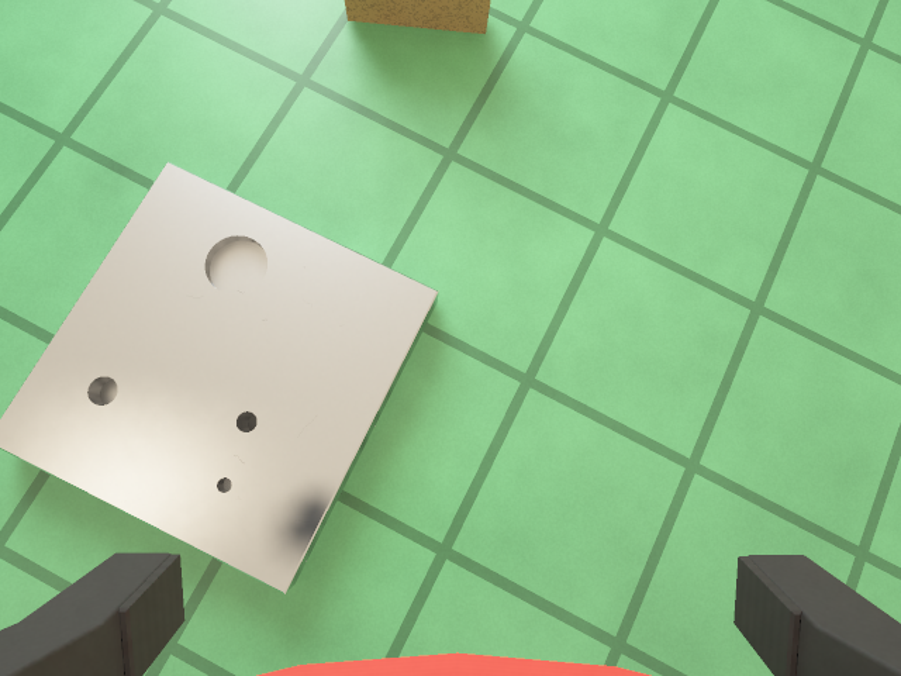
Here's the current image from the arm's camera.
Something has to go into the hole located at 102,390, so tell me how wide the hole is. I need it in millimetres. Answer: 9
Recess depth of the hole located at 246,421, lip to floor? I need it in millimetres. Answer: 11
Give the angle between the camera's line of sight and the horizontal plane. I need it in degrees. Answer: 78
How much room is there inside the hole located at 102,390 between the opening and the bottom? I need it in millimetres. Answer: 7
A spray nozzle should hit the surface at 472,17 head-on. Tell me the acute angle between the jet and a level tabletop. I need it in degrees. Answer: 0
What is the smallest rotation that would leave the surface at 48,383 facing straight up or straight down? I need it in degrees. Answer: 0
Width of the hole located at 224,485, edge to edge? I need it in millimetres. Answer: 4
